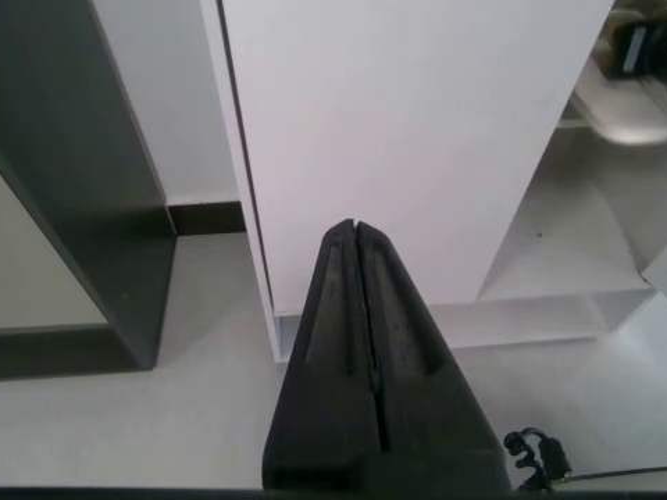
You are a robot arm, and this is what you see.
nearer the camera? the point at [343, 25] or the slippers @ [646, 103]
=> point at [343, 25]
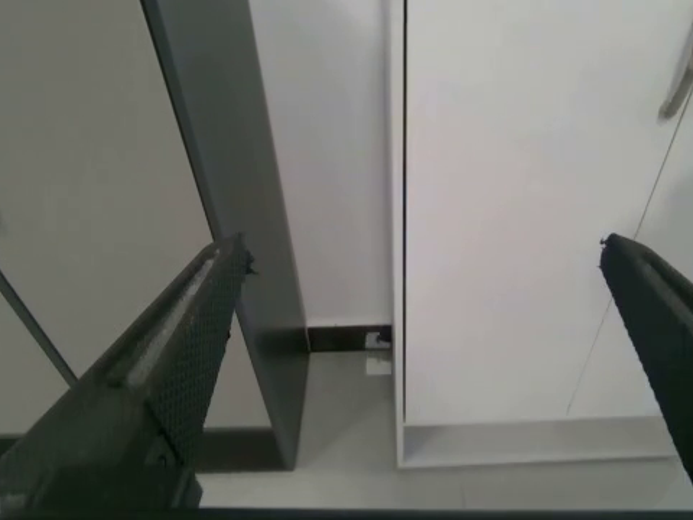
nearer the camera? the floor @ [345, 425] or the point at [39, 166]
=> point at [39, 166]
